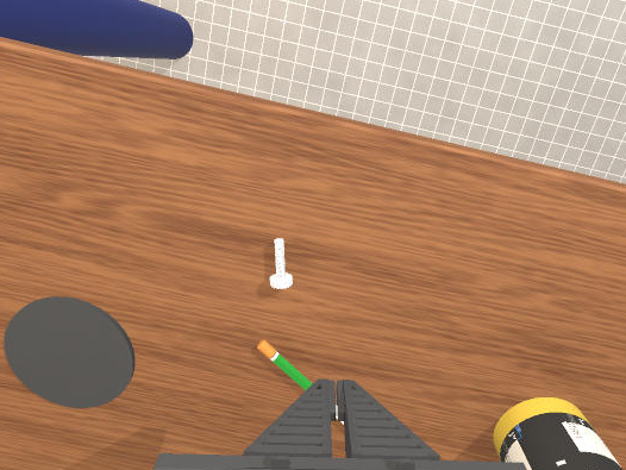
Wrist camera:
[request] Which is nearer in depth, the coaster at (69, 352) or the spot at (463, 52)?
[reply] The coaster at (69, 352) is the nearer one.
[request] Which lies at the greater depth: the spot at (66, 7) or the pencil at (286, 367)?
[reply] The spot at (66, 7) is the more distant one.
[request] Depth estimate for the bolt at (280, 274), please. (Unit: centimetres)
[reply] Around 28.5 cm.
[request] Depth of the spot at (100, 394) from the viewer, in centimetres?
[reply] Depth: 33.0 cm.
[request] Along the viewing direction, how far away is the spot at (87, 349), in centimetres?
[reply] Roughly 31.7 cm from the viewpoint.
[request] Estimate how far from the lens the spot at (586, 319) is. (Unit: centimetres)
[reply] I'd estimate 29.9 cm.
